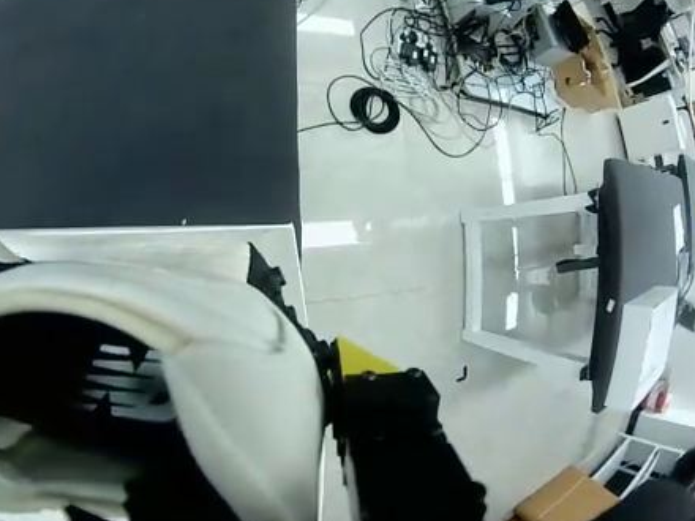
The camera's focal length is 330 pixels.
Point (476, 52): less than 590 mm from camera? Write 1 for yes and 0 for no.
0
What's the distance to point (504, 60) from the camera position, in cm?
That's 128.6 cm.
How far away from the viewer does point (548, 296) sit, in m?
Close to 1.625 m.
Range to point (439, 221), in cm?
131.8 cm or so.
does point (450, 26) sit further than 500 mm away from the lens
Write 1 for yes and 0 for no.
1
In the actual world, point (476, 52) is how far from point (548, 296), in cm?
They're about 132.2 cm apart.
